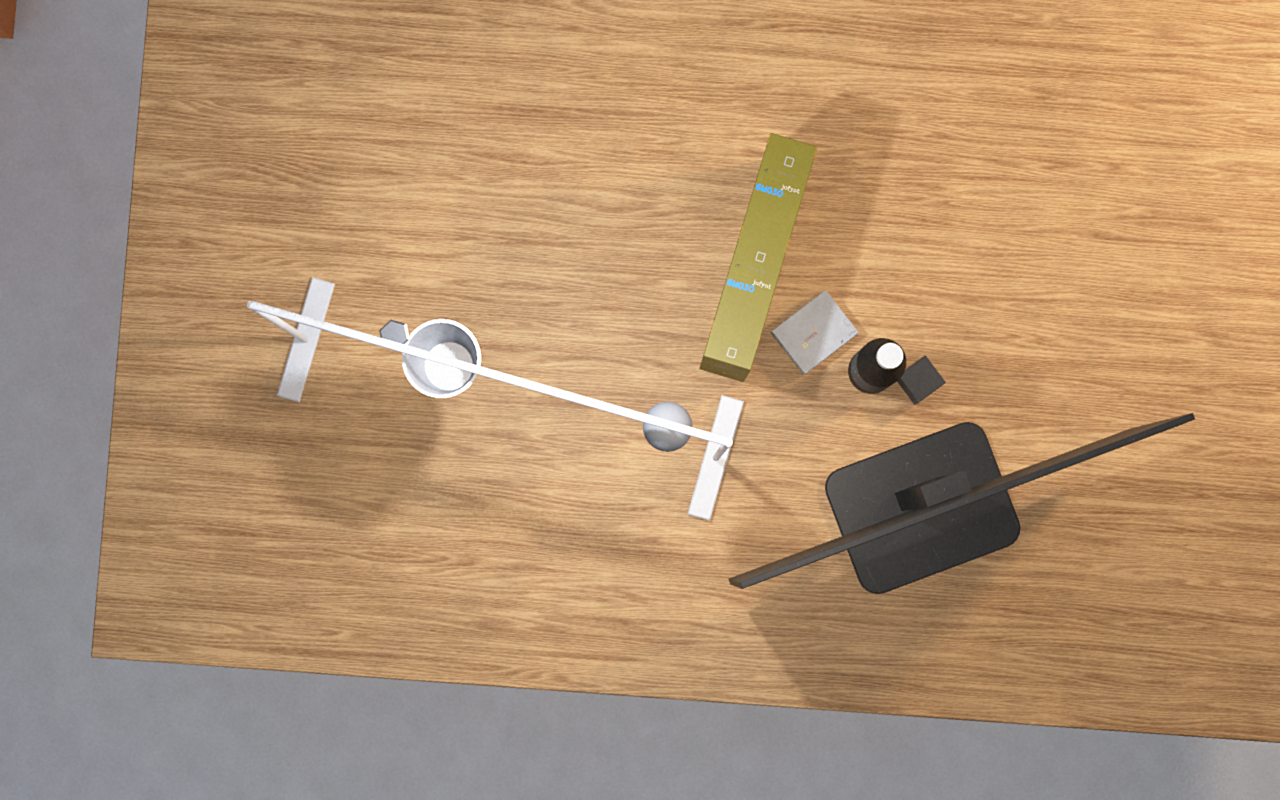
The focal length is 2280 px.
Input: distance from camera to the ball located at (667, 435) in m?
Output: 2.56 m
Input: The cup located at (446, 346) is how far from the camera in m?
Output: 2.66 m
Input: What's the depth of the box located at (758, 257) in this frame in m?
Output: 2.76 m
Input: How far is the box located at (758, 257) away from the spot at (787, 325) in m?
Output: 0.19 m
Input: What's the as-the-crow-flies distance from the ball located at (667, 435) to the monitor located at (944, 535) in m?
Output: 0.53 m
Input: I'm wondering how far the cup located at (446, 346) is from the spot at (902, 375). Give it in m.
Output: 0.57 m
